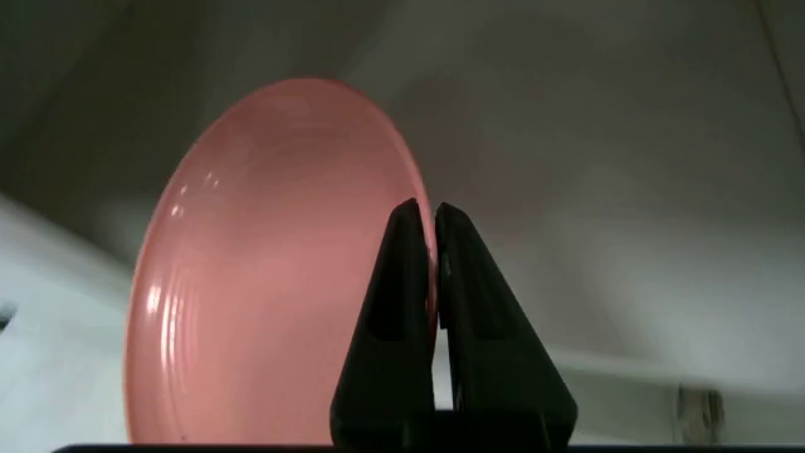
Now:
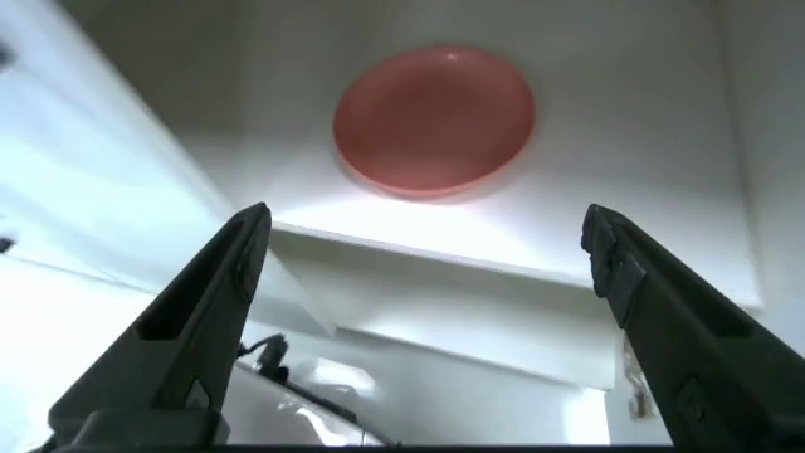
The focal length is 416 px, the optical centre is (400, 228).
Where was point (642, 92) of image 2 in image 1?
[652, 102]
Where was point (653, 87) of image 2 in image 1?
[667, 93]
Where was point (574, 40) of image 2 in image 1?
[556, 45]
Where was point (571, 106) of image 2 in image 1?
[558, 132]
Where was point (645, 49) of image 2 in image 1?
[651, 44]
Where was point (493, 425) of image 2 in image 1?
out of view
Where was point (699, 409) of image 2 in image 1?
on the gripper
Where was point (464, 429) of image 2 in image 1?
out of view
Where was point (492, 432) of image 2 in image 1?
out of view
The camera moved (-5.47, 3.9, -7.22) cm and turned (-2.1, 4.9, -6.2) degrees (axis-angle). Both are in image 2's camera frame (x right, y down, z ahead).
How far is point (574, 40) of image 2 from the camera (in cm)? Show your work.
In image 1: (556, 45)
Lens distortion: small
Without the rotation = (556, 45) rotated by (2.1, -4.9, 6.2) degrees = (538, 48)
Parallax in x = 538 - 574 = -36 px
Pixels from centre = 538 - 400 = 138 px
Depth = (focal length * move right - pixels from centre * move ahead) / parallax = (416 * (-5.47) - 138 * (-7.22)) / (-36) = (-2275.52 - (-996.36)) / (-36) = -1279.16 / (-36) = 35.5 cm
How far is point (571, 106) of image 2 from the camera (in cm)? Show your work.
In image 1: (558, 132)
Lens distortion: small
Without the rotation = (558, 132) rotated by (2.1, -4.9, 6.2) degrees = (530, 134)
Parallax in x = 530 - 571 = -41 px
Pixels from centre = 530 - 400 = 130 px
Depth = (focal length * move right - pixels from centre * move ahead) / parallax = (416 * (-5.47) - 130 * (-7.22)) / (-41) = (-2275.52 - (-938.6)) / (-41) = -1336.92 / (-41) = 32.6 cm
